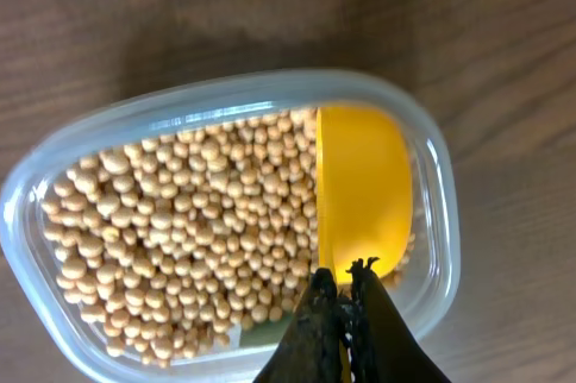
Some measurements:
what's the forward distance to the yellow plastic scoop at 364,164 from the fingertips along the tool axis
0.063 metres

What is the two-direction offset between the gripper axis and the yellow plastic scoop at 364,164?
0.011 metres to the right; 0.011 metres up

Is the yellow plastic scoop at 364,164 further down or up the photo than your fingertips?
up

